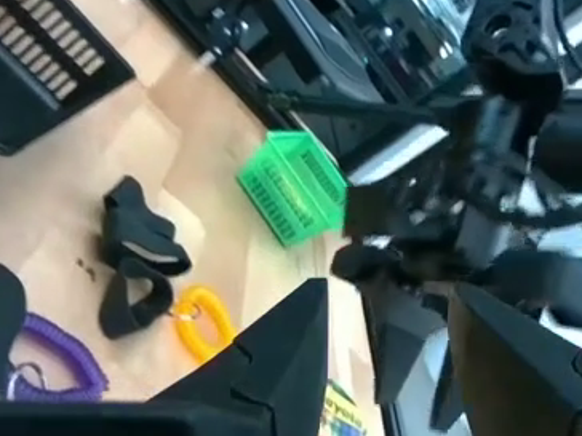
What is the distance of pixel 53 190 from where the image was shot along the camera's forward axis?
321 mm

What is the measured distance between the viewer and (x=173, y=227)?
0.374m

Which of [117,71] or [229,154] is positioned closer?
[117,71]

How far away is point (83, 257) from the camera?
30.9 cm

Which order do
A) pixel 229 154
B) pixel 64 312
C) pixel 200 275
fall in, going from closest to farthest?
pixel 64 312
pixel 200 275
pixel 229 154

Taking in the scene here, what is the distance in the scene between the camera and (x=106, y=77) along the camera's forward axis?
0.366 meters

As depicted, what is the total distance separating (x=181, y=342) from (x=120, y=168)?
14.2 centimetres

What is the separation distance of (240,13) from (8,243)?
1.676 feet

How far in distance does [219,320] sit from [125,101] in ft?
0.703

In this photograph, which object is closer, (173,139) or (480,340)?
(480,340)

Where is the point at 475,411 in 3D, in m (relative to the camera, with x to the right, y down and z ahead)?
(0.032, 0.034, 0.088)

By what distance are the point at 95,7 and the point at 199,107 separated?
14.0 cm

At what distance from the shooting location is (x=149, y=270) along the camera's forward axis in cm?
31.8

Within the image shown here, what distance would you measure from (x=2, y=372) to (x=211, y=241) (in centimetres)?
23.1

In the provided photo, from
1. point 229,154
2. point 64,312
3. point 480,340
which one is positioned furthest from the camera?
point 229,154

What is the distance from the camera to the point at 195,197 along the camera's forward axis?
0.462 metres

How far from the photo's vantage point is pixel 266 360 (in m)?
0.070

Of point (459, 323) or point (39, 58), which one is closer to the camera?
point (459, 323)

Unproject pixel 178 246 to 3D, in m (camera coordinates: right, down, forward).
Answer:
(-0.074, 0.019, 0.351)

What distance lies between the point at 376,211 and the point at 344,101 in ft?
1.417

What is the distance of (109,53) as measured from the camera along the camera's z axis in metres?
0.363

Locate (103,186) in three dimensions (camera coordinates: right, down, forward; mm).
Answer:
(-126, -22, 363)

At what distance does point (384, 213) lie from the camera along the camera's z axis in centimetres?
30.1
